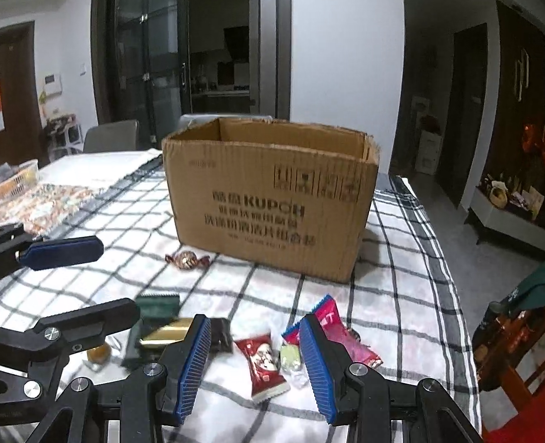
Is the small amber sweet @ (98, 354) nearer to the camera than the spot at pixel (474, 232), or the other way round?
the small amber sweet @ (98, 354)
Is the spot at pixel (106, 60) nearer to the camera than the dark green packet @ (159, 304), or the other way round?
the dark green packet @ (159, 304)
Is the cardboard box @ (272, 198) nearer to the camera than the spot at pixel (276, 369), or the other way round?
the spot at pixel (276, 369)
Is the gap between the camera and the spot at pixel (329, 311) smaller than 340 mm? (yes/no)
yes
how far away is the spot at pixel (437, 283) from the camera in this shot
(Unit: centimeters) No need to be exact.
~29 cm
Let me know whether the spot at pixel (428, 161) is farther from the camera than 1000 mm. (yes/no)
yes
